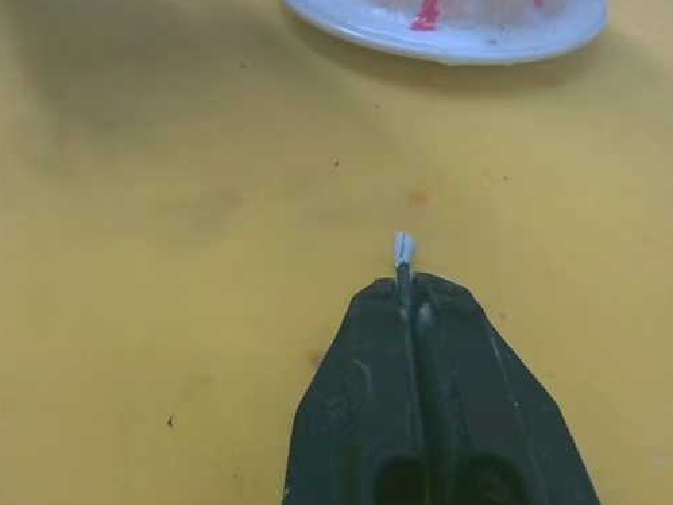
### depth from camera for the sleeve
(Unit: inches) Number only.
Not in frame.

### Could you estimate how far point (61, 484) is from the camera? (Unit: inches) Number only.
3.3

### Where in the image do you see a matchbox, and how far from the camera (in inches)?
Not in this picture.

